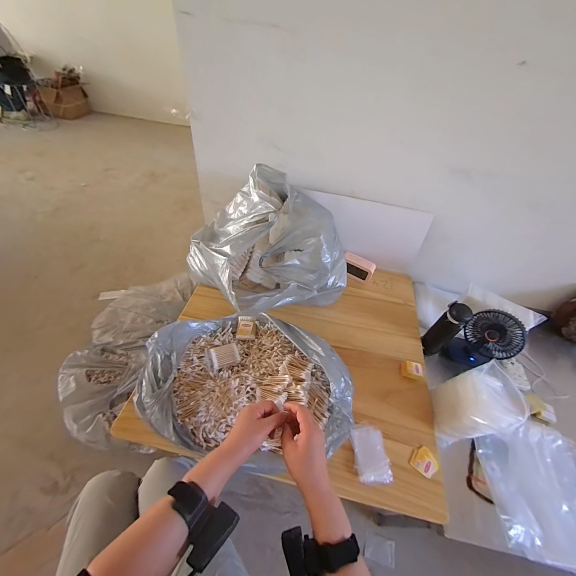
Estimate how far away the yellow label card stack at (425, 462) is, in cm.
63.0
